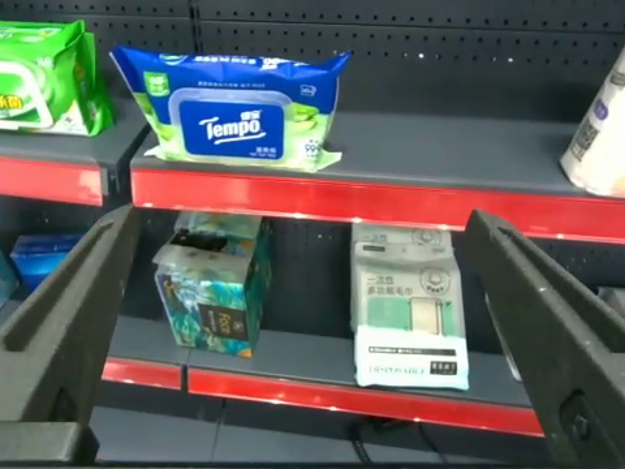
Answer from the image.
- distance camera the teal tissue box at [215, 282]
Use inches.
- approximately 22.7 inches
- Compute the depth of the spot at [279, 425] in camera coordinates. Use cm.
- approximately 96.1 centimetres
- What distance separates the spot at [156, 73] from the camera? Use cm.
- approximately 36.2 centimetres
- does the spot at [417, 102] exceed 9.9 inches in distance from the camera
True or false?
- true
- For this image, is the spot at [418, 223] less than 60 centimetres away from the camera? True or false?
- true
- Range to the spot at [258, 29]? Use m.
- approximately 0.613 metres
